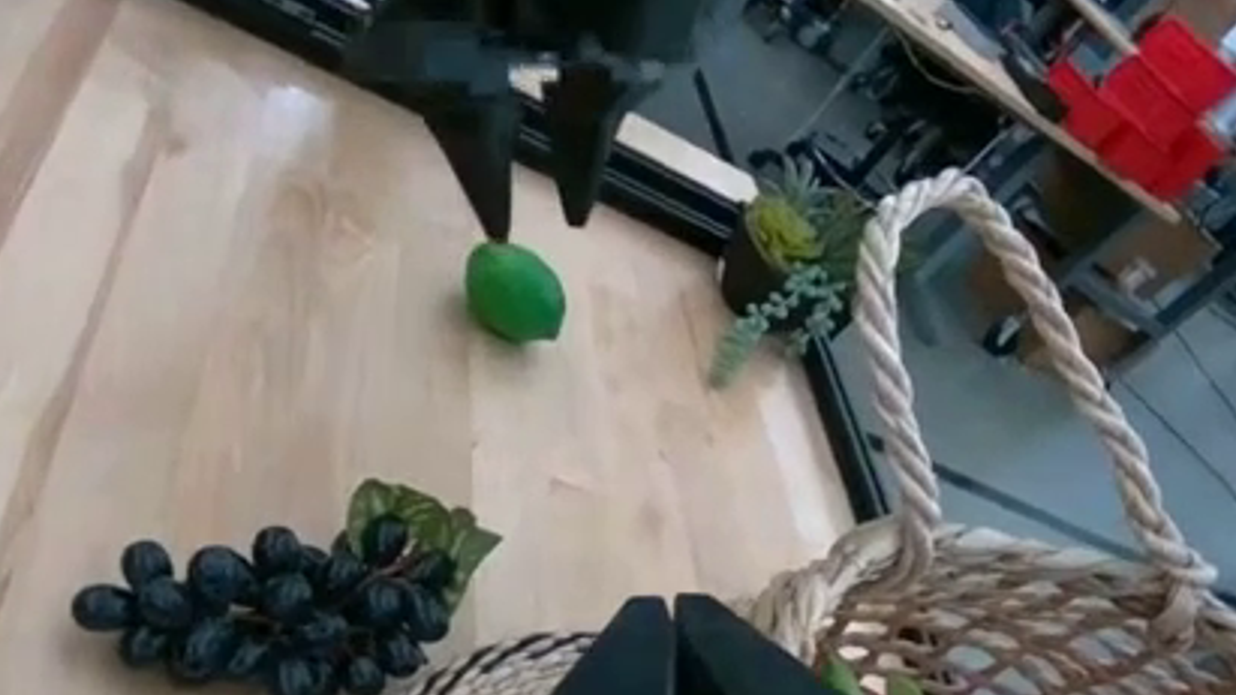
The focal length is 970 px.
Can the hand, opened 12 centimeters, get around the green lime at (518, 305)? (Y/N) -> Y
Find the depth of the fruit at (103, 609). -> 32.9 centimeters
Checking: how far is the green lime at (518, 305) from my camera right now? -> 55.4 centimeters
